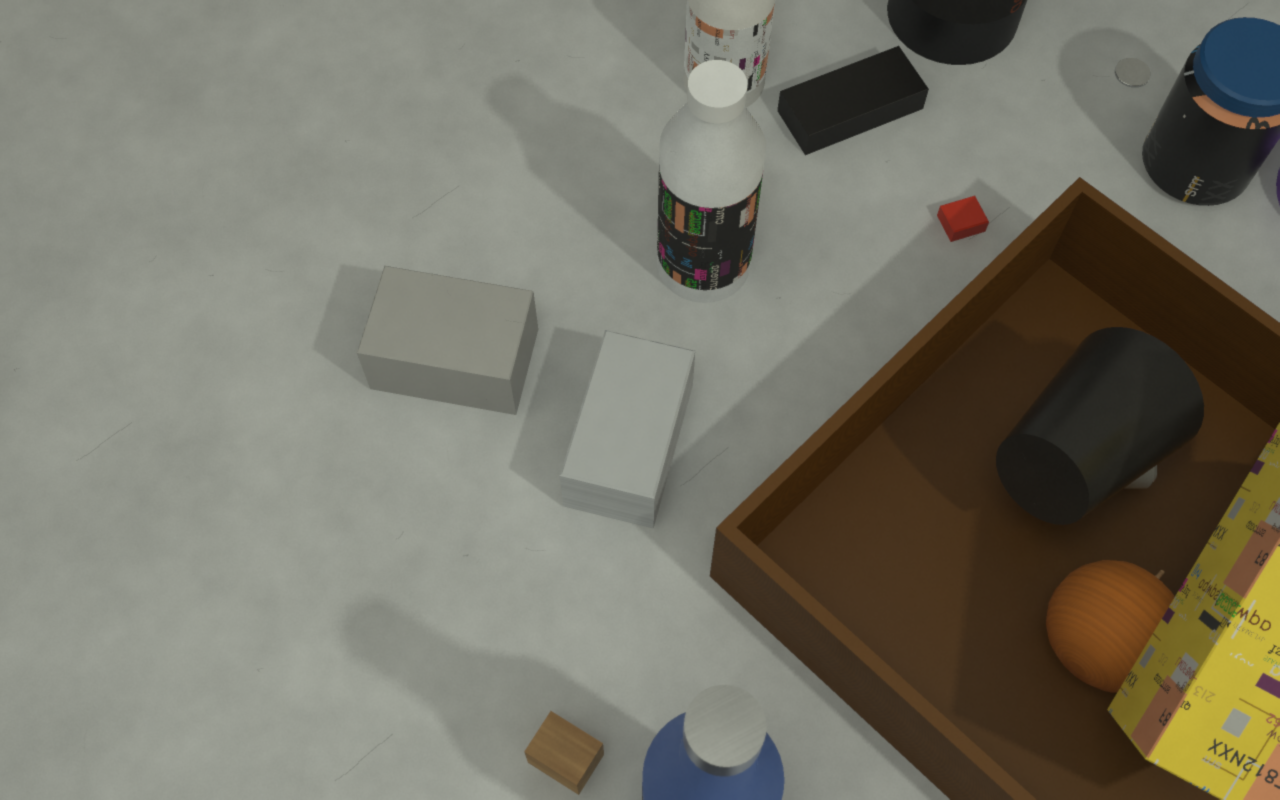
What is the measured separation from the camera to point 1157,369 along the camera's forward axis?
0.734 m

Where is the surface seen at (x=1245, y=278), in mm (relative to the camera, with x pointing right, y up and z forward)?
(368, 74, 874)

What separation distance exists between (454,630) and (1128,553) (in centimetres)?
37.2

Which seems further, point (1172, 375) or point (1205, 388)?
point (1205, 388)

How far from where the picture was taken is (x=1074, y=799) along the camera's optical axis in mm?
734

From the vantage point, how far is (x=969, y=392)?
83.6 centimetres

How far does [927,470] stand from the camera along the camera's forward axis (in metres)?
0.815

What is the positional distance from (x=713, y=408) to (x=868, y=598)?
0.466 feet

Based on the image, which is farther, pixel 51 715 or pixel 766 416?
pixel 766 416

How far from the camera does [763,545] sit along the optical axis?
0.795m

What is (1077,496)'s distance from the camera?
2.341 ft

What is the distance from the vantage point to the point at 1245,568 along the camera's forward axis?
0.634 metres

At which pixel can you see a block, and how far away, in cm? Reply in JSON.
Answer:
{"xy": [852, 100], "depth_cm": 90.6}

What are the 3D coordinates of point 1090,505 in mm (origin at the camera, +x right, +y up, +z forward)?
(224, -52, 713)

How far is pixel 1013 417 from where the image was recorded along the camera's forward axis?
0.829 meters

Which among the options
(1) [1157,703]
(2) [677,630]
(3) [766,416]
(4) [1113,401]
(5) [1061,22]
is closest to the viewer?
(1) [1157,703]

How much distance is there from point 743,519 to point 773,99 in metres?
0.331

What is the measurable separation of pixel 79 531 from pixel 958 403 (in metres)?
0.504
